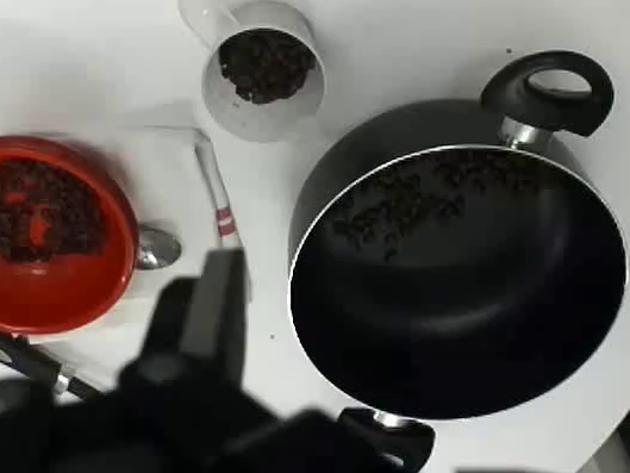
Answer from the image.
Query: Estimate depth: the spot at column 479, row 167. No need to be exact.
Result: approx. 67 cm
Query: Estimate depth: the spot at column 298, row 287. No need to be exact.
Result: approx. 66 cm
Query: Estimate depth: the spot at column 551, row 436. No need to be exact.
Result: approx. 86 cm
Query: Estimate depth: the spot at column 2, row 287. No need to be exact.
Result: approx. 69 cm
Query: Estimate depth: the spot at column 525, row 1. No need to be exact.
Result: approx. 63 cm
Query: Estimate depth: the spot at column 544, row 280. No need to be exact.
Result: approx. 71 cm
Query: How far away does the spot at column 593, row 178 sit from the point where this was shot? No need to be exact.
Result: approx. 71 cm
